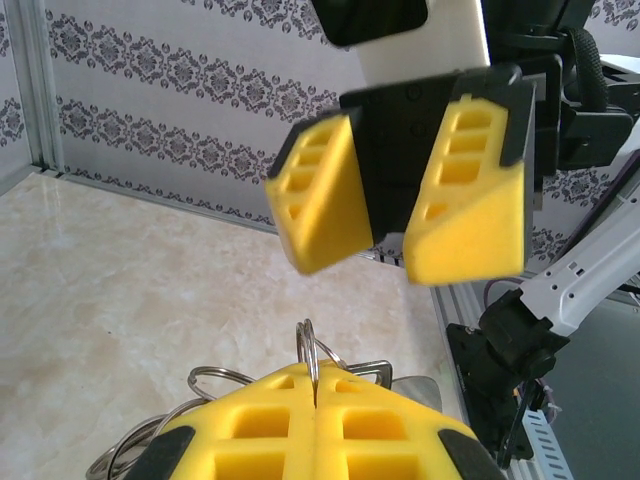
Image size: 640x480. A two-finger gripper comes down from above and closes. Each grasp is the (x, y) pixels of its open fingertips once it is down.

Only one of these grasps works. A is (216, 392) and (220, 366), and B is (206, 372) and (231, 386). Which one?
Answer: A

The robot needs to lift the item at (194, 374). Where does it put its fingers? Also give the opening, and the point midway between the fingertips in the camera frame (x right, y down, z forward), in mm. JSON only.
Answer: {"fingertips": [[216, 393], [221, 366]], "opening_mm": 35, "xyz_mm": [-107, 153, 442]}

